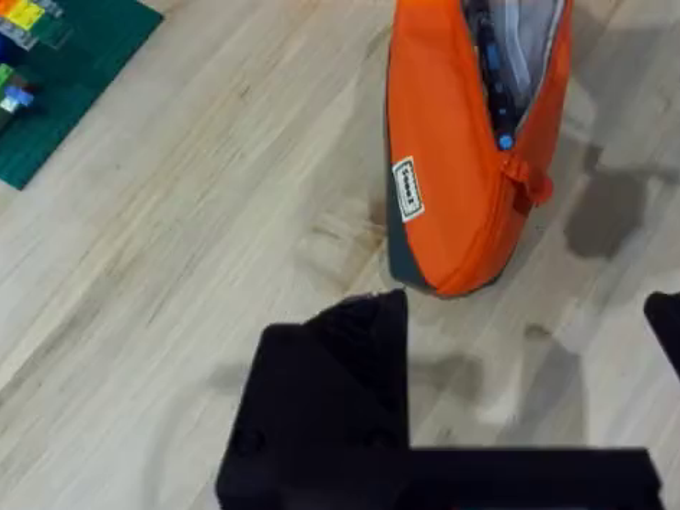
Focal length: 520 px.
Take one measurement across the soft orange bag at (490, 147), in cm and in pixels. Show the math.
True span ~ 10.4 cm
Opposite edges: (388, 143), (553, 151)
Span in pixels = sqrt((553 - 388)**2 + (151 - 143)**2) = 165 px
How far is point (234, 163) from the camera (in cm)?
37.0
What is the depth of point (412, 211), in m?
0.32
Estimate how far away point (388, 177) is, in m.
0.37
